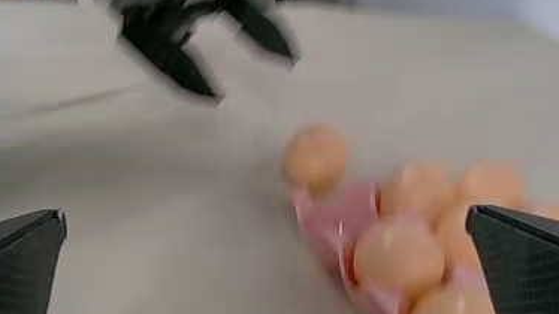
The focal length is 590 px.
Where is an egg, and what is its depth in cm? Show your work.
Position in the image: (396, 256)
Endpoints: (356, 243), (443, 268)
Size in the image = √((443 - 356)² + (268 - 243)²) = 91 px
Real size ≈ 4.0 cm
Distance from the camera = focal length · real size / size in the image = 590 · 4.0 / 91 = 25.9 cm
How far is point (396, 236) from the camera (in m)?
0.269
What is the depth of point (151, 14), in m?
0.360
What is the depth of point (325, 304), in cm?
28.6
